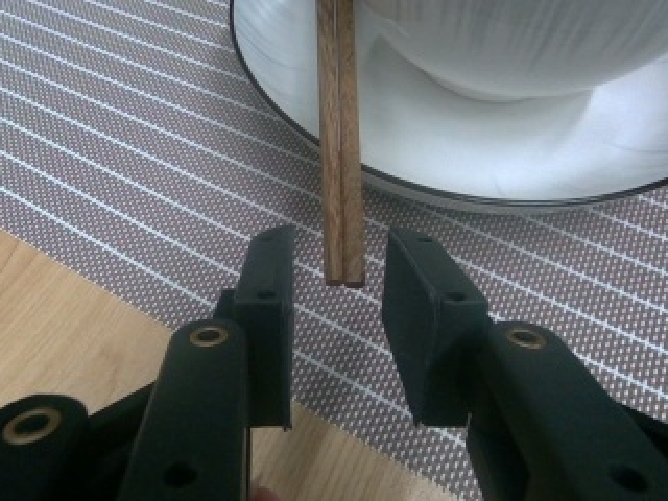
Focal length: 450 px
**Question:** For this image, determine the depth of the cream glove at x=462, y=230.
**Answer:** This photo doesn't show any cream glove.

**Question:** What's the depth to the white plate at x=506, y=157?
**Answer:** 15.6 centimeters

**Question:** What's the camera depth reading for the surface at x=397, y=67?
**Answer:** 17.6 centimeters

